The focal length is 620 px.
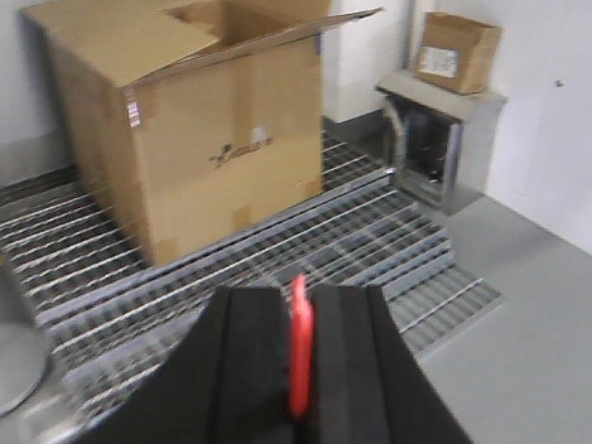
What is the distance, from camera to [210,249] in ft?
4.786

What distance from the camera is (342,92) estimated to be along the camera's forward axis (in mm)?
2138

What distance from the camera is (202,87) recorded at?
49.12 inches

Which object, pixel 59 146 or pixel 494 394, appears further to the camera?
pixel 59 146

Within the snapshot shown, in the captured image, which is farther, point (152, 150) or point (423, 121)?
point (423, 121)

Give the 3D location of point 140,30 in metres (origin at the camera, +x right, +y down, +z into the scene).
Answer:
(-0.343, -0.423, 1.351)

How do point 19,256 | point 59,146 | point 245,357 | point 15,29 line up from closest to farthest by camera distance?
point 245,357
point 19,256
point 15,29
point 59,146

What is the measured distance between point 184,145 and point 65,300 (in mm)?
419

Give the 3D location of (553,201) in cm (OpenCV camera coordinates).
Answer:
(74.4, -6.1, 180.4)

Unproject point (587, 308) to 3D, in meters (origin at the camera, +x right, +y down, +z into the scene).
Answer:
(0.731, 0.215, 1.590)

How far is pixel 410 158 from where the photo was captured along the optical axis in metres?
2.025

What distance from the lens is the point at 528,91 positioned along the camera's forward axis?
173.1 cm

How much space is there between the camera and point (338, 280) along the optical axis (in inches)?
58.28

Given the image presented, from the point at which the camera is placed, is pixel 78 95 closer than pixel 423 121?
Yes

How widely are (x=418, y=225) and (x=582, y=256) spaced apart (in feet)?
1.613

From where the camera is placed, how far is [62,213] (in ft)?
5.291

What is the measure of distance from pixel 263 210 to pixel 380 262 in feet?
1.036

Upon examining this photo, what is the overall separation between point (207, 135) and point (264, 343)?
1.239m

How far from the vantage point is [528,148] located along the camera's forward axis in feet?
5.927

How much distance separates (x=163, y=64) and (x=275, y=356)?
3.716ft

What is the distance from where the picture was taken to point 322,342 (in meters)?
0.100

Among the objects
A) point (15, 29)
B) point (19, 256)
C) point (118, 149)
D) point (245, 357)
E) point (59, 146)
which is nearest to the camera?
point (245, 357)

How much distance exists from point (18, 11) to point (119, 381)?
3.210ft
